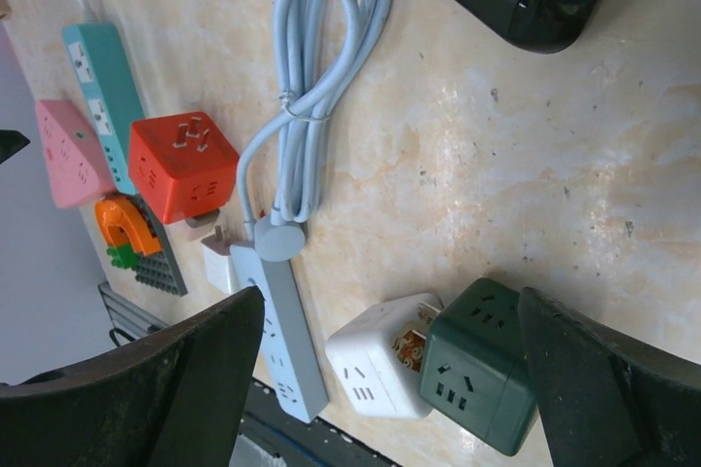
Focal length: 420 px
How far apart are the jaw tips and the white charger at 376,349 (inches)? 3.4in
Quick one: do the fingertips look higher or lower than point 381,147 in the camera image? lower
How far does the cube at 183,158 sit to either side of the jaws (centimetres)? 16.0cm left
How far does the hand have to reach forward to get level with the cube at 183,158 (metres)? 0.166m
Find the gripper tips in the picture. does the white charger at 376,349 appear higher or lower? lower
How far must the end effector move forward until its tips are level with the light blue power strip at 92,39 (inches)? 11.7in
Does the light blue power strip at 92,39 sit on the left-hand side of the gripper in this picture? yes
